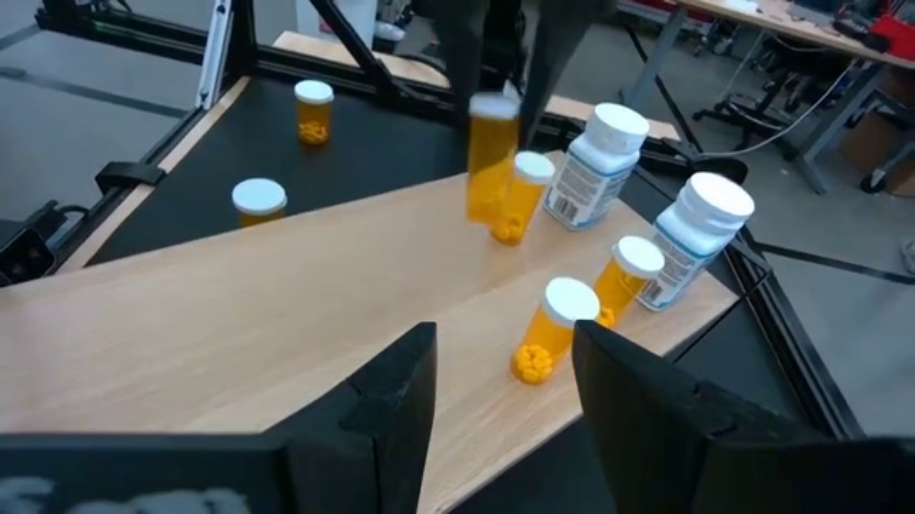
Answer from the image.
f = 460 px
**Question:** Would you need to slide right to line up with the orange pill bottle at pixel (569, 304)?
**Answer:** yep

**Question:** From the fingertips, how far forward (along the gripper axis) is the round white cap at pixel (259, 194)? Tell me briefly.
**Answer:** Close to 12.4 inches.

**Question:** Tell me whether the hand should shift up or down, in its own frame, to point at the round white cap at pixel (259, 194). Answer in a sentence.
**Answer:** The gripper should go down.

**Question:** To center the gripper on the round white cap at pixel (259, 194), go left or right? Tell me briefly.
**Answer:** Left for the round white cap at pixel (259, 194).

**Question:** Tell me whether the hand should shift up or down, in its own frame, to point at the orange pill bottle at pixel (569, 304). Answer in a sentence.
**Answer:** Move down.

